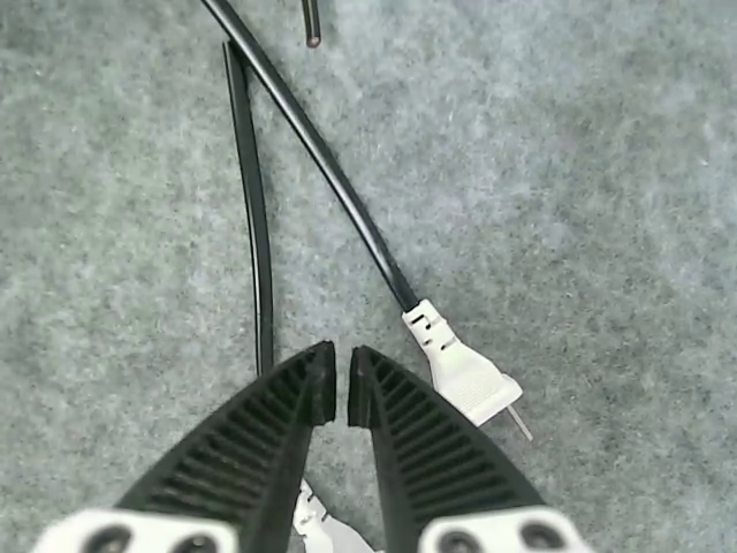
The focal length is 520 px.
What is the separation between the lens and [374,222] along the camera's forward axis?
0.15 meters

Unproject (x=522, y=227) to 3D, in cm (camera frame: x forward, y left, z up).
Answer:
(16.1, -4.9, 1.4)

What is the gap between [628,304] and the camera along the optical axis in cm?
16.8

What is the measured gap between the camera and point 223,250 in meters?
0.15

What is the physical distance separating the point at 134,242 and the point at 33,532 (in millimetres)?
92

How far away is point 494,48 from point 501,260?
0.06 meters

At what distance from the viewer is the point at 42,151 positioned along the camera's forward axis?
0.14 m

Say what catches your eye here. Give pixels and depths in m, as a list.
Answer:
- white two-prong plug [468, 375]: 0.154 m

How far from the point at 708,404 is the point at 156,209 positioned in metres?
0.19

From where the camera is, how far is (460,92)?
155mm

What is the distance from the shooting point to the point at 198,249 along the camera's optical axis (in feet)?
0.50

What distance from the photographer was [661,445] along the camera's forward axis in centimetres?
17.4

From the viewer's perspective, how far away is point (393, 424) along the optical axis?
0.341 feet

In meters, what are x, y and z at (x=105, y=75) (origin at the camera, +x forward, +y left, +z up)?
(0.144, 0.071, 0.054)

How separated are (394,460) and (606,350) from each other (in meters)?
0.10
